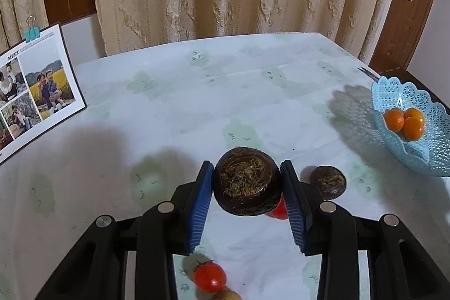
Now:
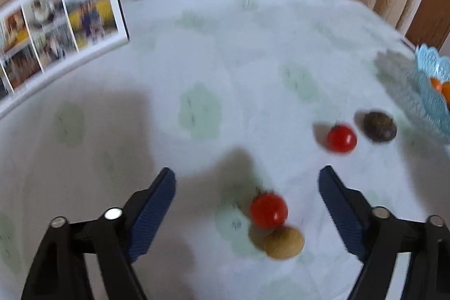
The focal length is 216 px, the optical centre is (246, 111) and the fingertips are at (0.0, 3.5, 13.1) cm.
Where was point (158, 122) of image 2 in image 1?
[114, 196]
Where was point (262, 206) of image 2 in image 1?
[203, 274]
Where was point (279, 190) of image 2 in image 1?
[218, 260]
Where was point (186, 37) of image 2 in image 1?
[136, 103]
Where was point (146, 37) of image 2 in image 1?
[101, 104]
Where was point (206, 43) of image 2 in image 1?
[155, 109]
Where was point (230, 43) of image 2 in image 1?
[178, 107]
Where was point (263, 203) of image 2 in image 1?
[203, 272]
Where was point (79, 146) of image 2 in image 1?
[52, 215]
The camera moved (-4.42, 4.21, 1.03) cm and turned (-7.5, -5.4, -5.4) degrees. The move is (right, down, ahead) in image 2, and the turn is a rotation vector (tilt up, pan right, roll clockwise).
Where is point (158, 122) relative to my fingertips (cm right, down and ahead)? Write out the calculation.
Same point in image 1: (114, 196)
Lens distortion: too large to triangulate
Estimated depth ≈ 19.7 cm
Right of the camera ≈ -8.6 cm
Down from the camera ≈ 1.1 cm
From the fingertips = (right, down, depth) − fingertips = (-8.6, 1.1, 19.7) − (0.0, 3.5, 13.1) = (-8.6, -2.4, 6.6) cm
Between the fingers? no
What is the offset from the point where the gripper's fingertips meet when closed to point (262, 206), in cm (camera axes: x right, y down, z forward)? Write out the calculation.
Same point in image 1: (203, 274)
Lens distortion: too large to triangulate
Estimated depth ≈ 13.8 cm
Right of the camera ≈ 1.1 cm
Down from the camera ≈ 6.5 cm
From the fingertips = (right, down, depth) − fingertips = (1.1, 6.5, 13.8) − (0.0, 3.5, 13.1) = (1.1, 3.0, 0.7) cm
Between the fingers? no
